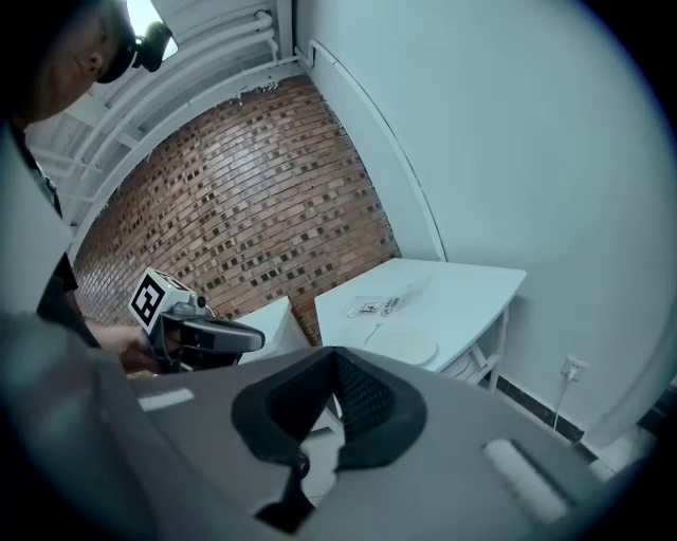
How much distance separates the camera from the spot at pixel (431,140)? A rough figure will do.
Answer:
47 cm.
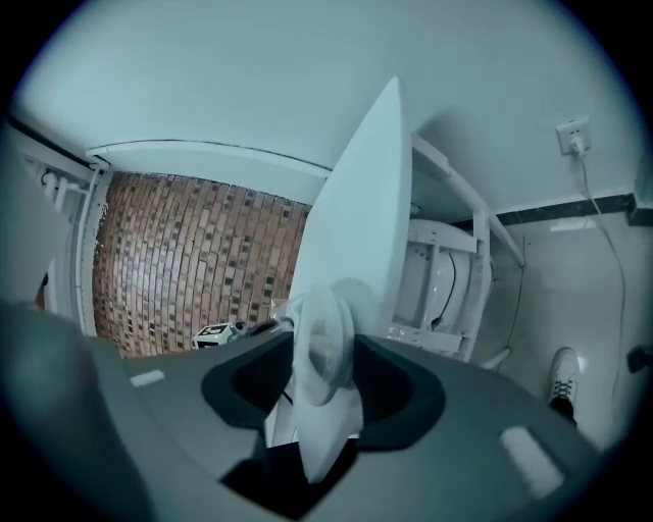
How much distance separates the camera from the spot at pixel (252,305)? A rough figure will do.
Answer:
88 cm.
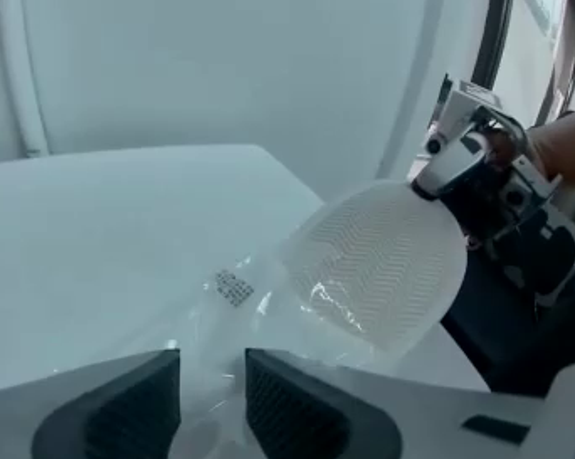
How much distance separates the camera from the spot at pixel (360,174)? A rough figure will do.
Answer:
78 cm.
